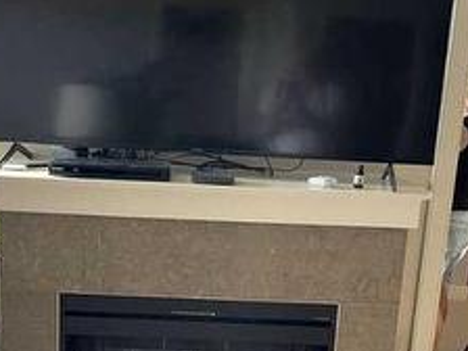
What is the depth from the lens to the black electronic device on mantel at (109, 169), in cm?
242.4
